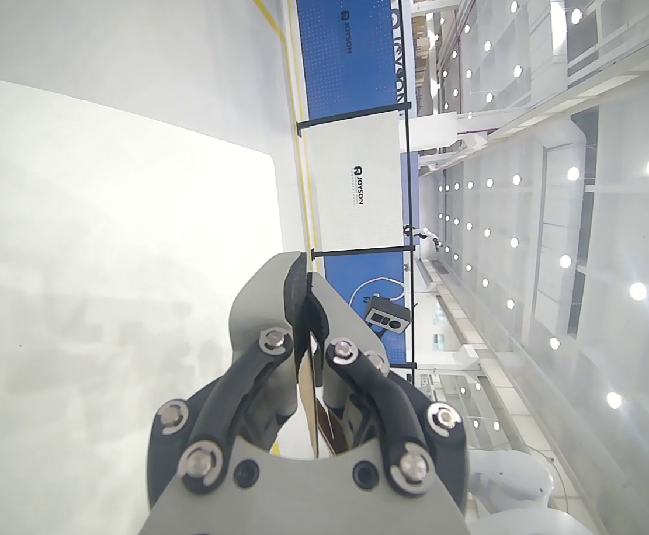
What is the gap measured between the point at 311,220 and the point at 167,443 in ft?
10.804

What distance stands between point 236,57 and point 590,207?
17.423 ft

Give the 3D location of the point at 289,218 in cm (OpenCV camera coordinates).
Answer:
(-33.7, -46.6, 269.1)

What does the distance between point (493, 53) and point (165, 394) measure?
6.868 meters

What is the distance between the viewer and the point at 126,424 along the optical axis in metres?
0.282

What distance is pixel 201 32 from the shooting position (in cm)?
143.2

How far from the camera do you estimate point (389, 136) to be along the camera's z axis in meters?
2.915

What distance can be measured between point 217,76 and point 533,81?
16.461ft

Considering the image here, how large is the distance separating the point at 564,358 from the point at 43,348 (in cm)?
651.2

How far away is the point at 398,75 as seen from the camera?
2.801 meters

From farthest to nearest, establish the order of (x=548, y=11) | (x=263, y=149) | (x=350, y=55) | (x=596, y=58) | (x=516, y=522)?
(x=548, y=11), (x=596, y=58), (x=350, y=55), (x=263, y=149), (x=516, y=522)

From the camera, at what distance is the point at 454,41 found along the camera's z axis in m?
5.116

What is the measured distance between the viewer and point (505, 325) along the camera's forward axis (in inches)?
244.66

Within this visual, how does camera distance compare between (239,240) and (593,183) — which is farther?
(593,183)

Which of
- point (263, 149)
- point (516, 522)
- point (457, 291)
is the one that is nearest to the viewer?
point (516, 522)

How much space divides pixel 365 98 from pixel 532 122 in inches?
136.09

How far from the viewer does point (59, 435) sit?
0.692 feet

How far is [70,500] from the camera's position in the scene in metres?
0.211

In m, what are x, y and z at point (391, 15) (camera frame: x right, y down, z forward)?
(0.651, -2.426, 2.671)

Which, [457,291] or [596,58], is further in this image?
[457,291]

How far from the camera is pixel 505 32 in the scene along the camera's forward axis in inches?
181.13

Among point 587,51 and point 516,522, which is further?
point 587,51

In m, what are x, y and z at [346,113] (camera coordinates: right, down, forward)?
(0.232, -1.606, 2.954)
